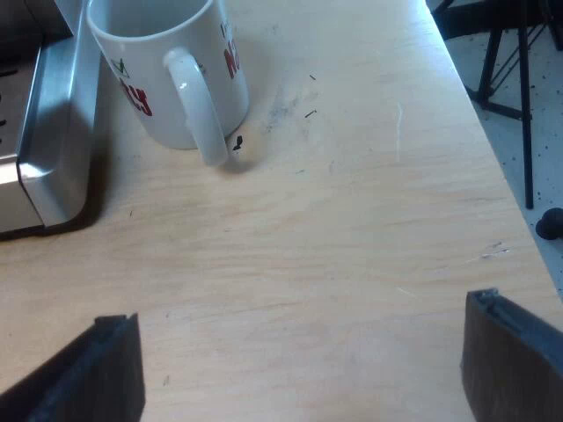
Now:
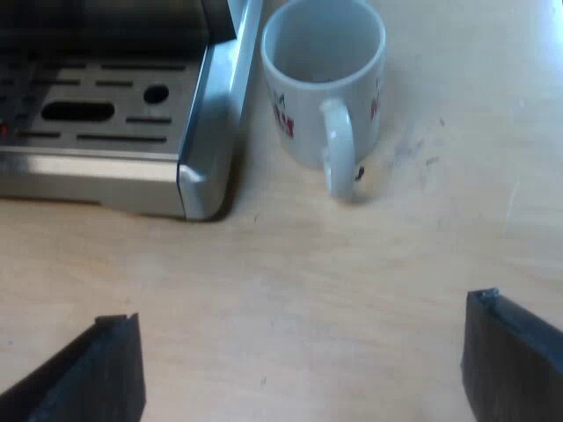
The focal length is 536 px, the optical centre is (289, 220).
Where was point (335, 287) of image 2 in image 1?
[232, 258]
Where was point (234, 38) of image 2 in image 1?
[70, 36]
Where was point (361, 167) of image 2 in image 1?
[239, 136]
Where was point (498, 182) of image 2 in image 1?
[380, 116]
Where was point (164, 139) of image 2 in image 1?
[0, 141]
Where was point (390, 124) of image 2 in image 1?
[259, 91]
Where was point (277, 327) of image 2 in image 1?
[173, 318]
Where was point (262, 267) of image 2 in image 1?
[146, 260]
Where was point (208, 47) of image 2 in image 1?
[42, 48]
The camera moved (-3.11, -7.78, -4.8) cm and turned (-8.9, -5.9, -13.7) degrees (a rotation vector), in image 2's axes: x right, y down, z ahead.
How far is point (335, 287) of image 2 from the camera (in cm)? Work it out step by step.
In image 1: (232, 258)
Lens distortion: small
With the camera's turn undone = (232, 258) rotated by (8.9, 5.9, 13.7) degrees = (289, 167)
Parallax in y = 167 - 287 = -120 px
Pixels from centre = 167 - 220 = -53 px
Depth = (focal length * move down - pixels from centre * move ahead) / parallax = (536 * (-7.78) - (-53) * (-4.8)) / (-120) = (-4170.08 - 254.4) / (-120) = -4424.48 / (-120) = 36.9 cm
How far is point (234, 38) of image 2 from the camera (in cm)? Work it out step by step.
In image 1: (70, 36)
Lens distortion: small
With the camera's turn undone = (70, 36) rotated by (8.9, 5.9, 13.7) degrees = (179, -98)
Parallax in y = -98 - 38 = -136 px
Pixels from centre = -98 - 220 = -318 px
Depth = (focal length * move down - pixels from centre * move ahead) / parallax = (536 * (-7.78) - (-318) * (-4.8)) / (-136) = (-4170.08 - 1526.4) / (-136) = -5696.48 / (-136) = 41.9 cm
